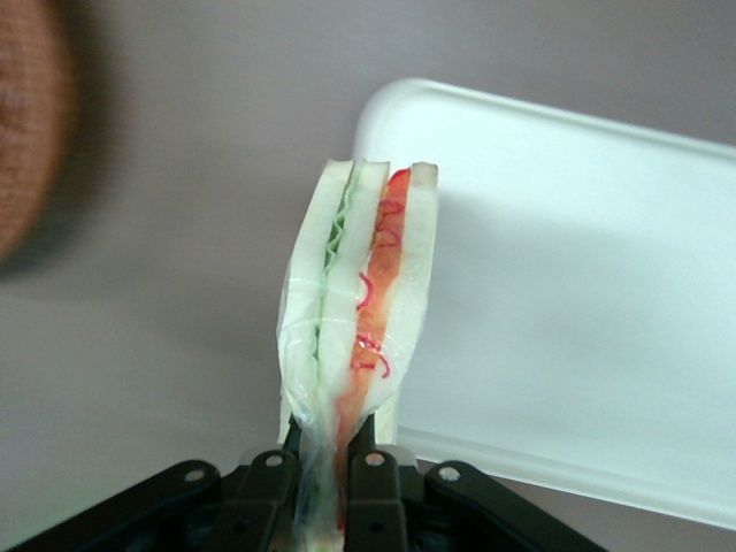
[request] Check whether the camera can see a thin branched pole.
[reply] No
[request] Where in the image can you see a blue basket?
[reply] No blue basket in this image
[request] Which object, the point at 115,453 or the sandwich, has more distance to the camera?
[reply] The point at 115,453
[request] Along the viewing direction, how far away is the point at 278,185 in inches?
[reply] Around 11.6 inches
